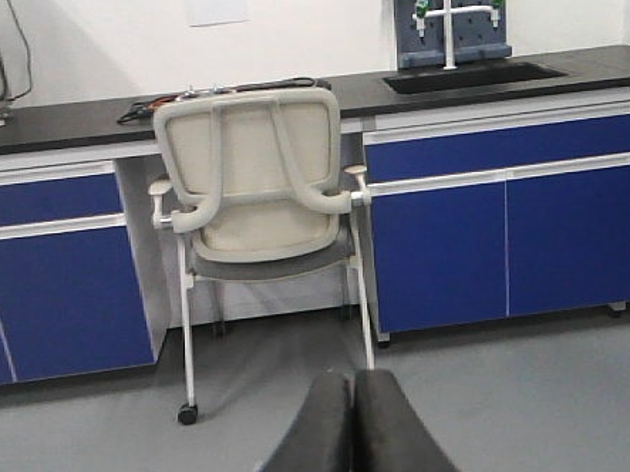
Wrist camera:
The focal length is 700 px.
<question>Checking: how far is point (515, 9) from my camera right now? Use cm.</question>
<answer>~244.5 cm.</answer>
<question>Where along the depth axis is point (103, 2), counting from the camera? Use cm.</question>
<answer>~231.1 cm.</answer>
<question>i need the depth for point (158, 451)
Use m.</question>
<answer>~1.761 m.</answer>
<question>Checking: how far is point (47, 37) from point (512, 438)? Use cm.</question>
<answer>~190.6 cm.</answer>
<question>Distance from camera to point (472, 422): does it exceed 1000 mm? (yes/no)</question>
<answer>Yes.</answer>
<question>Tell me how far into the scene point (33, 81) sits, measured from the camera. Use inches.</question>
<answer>~95.8 in.</answer>
